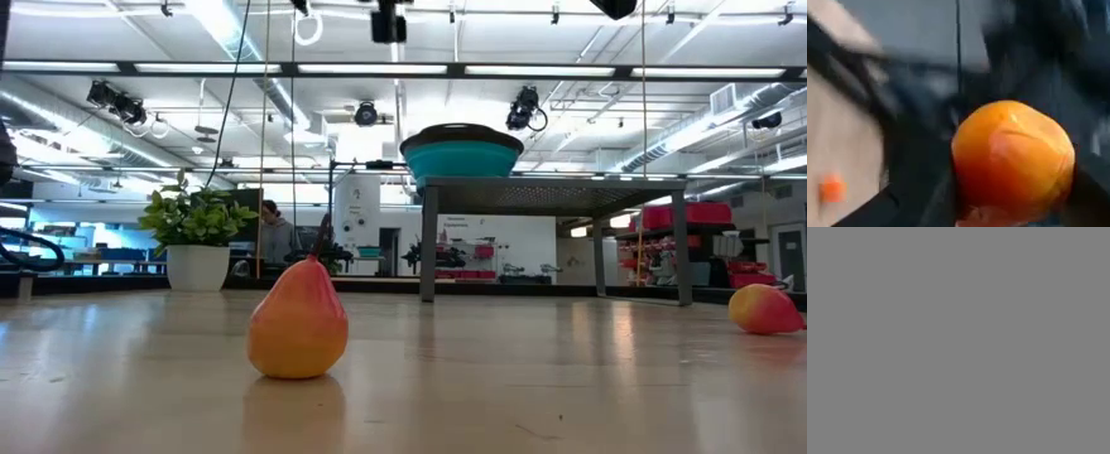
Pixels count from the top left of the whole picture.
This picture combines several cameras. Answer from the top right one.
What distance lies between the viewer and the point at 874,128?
0.70 m

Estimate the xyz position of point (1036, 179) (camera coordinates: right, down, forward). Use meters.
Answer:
(0.017, 0.014, 0.089)

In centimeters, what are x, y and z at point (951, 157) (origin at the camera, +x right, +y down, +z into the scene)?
(-0.2, 1.0, 9.4)

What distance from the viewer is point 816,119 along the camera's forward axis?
1.917 feet

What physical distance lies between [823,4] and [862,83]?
0.488ft

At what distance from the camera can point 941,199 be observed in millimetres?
80

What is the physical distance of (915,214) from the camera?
0.222ft

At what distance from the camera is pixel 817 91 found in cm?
60.6

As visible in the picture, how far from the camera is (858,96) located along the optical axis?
69.2cm

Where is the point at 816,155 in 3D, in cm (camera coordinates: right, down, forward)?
(-19.5, 5.7, 56.2)

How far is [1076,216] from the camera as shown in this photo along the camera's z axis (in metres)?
0.09

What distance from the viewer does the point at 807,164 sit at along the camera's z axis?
0.54 metres

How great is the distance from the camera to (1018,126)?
9.1 centimetres

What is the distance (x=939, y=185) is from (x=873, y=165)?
609 millimetres

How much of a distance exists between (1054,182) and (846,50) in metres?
0.61

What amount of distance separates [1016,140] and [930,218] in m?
0.03
